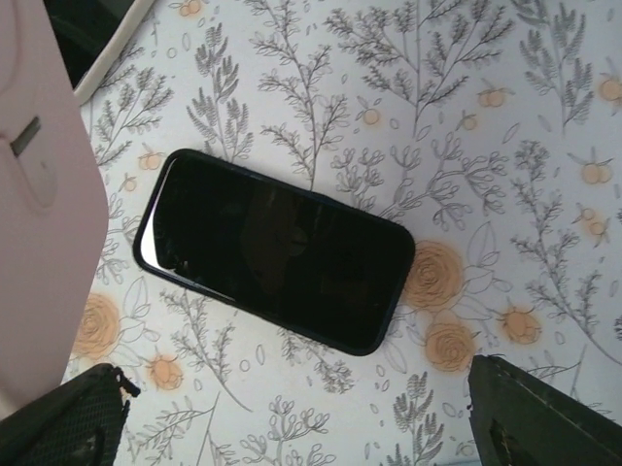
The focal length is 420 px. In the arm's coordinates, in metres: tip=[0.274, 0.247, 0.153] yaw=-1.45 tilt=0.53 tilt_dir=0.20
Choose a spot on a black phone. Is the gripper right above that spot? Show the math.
Black phone: at (276, 250)
Where the gripper would land: (316, 320)
Error right in the picture: about -0.022 m
Error up in the picture: about 0.038 m
Picture right, in the arm's axes = (cos(yaw), sin(yaw)) = (cos(-1.45), sin(-1.45)) = (0.121, -0.993)
Picture up, in the arm's axes = (-sin(yaw), cos(yaw)) = (0.993, 0.121)
Move = error right * picture right + error up * picture up = -0.022 * (0.121, -0.993) + 0.038 * (0.993, 0.121) = (0.035, 0.026) m
New position = tip + move = (0.274, 0.247) + (0.035, 0.026) = (0.309, 0.273) m
Length of the move = sqrt(0.035^2 + 0.026^2) = 0.044 m
Lined up (within 0.02 m)? 0.044 >= 0.02, so no
